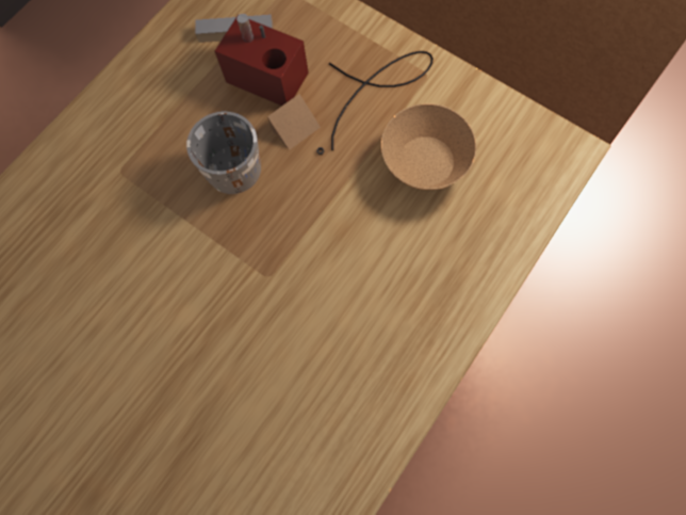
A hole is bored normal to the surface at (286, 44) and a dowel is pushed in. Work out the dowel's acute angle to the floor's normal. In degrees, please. ~1 degree
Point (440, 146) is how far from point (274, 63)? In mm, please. ~257 millimetres
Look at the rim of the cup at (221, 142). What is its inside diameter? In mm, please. ~81 millimetres
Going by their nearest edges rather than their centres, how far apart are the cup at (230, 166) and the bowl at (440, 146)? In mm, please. ~159 millimetres
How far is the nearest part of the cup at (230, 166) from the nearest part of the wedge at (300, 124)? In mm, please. ~36 millimetres
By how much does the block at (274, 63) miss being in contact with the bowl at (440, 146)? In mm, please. ~150 millimetres
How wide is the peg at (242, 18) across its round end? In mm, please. ~14 millimetres
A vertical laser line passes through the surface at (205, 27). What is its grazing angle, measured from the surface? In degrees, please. ~89 degrees
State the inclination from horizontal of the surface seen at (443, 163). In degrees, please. ~0 degrees
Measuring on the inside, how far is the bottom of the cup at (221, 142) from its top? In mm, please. ~75 millimetres
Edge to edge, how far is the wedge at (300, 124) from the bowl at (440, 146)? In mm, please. ~107 millimetres
